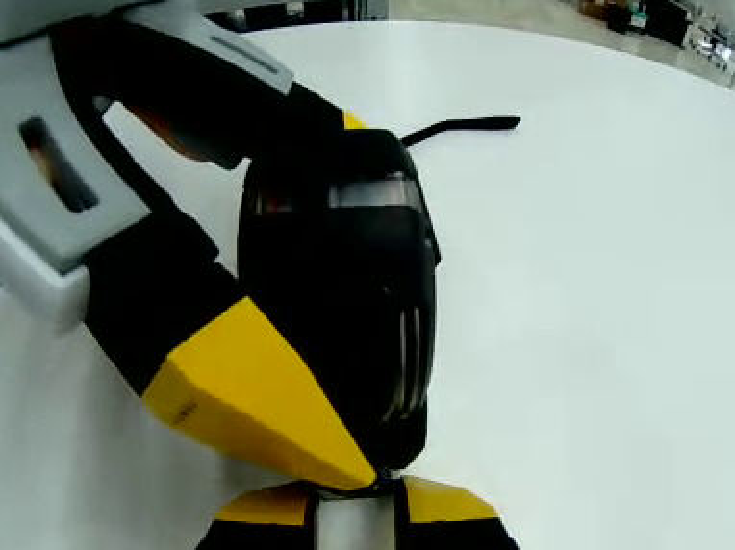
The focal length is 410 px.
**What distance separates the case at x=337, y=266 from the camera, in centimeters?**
~8.0 cm

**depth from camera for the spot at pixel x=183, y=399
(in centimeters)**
~6.5 cm

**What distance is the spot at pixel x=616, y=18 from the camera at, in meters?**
~2.870 m

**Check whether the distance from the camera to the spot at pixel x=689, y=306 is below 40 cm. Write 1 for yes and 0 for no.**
1

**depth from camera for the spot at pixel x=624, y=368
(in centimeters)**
~14.5 cm

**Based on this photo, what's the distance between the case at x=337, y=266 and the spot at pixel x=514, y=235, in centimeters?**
~13.6 cm

